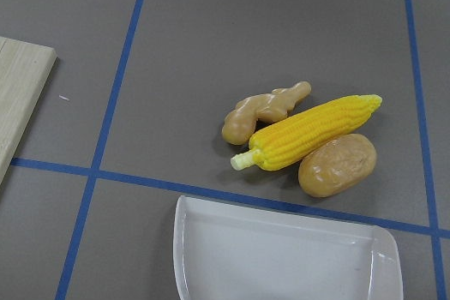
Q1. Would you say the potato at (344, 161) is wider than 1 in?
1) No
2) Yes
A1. 2

